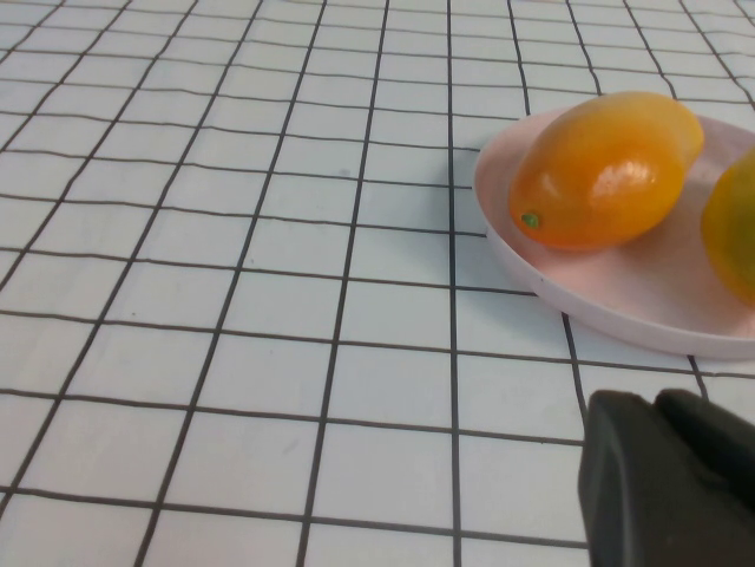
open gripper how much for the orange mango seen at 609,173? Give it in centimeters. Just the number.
7

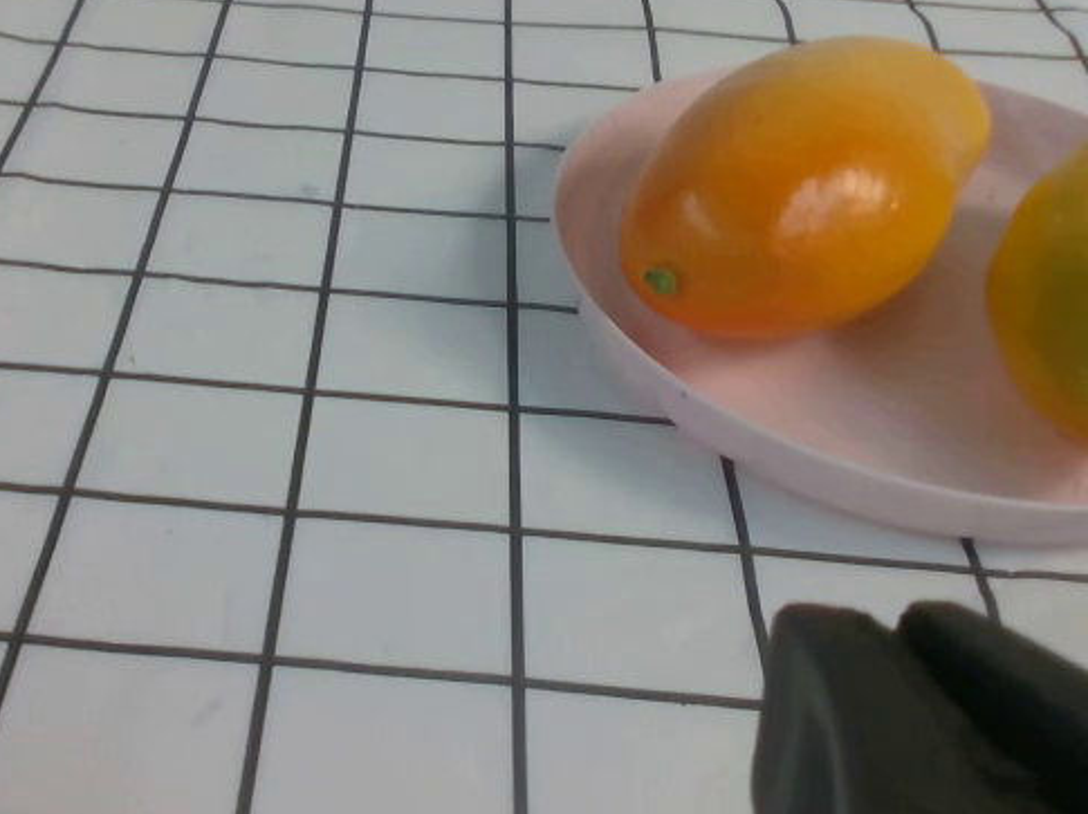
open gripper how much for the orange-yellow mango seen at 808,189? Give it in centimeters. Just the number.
7

